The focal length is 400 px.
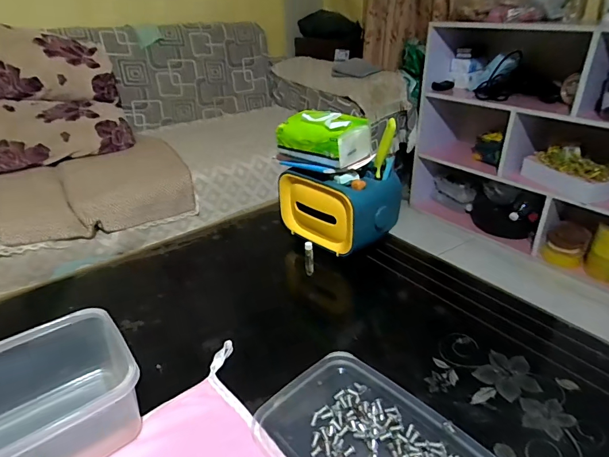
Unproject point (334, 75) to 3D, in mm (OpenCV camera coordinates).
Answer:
(147, -759, 2005)

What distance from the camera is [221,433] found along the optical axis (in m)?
0.442

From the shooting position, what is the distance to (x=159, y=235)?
1295 millimetres

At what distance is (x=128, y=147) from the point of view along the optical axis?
4.996 ft

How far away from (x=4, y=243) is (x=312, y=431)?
985 millimetres

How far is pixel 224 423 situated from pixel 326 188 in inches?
15.15

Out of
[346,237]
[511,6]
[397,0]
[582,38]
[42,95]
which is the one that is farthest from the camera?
[397,0]

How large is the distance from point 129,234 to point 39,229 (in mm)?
236

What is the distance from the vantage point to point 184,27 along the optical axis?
1.975 m

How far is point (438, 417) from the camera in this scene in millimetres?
444

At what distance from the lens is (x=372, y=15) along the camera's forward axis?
8.418 feet

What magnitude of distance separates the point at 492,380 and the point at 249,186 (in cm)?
111.4

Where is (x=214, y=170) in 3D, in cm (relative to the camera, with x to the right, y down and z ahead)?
(-32.0, -20.6, 142.8)

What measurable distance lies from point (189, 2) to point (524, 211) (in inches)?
86.62

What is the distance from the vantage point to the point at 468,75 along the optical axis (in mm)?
2270

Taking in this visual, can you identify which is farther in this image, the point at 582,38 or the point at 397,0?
the point at 397,0

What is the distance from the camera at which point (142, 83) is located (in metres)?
1.875

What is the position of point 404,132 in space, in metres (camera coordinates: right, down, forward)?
(0.552, -0.530, 2.225)

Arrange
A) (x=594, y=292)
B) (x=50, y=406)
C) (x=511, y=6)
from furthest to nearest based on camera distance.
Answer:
(x=511, y=6) > (x=594, y=292) > (x=50, y=406)

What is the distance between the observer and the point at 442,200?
2.422 m

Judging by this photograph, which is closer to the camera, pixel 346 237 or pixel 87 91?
pixel 346 237

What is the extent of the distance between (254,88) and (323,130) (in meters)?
1.745

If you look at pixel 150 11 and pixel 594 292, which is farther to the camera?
pixel 150 11
